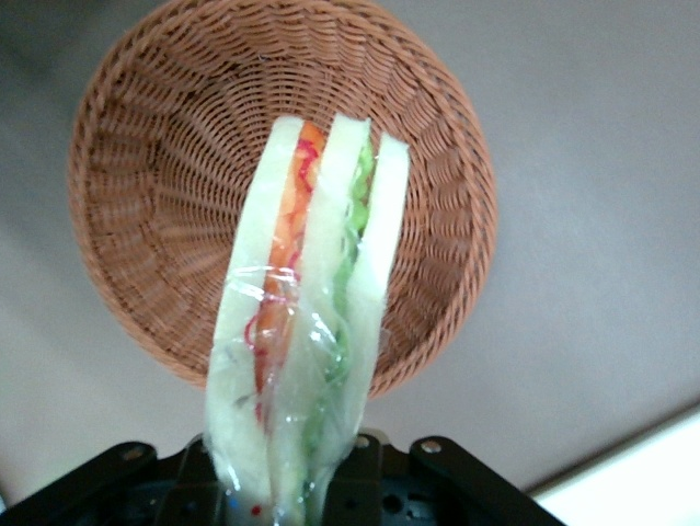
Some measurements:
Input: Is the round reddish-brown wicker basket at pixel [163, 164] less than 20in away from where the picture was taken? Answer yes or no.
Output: Yes.
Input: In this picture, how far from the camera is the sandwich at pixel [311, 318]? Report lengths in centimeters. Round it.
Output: The depth is 11cm.
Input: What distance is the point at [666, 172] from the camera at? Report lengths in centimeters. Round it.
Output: 30cm or so.
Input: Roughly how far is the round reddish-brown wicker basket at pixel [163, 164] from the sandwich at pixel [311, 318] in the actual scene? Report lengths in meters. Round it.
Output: Looks like 0.26m.
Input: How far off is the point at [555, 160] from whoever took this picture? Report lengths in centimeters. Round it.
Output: The point at [555, 160] sits about 31cm away.
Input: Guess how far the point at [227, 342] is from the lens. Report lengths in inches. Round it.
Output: It's about 4in away.
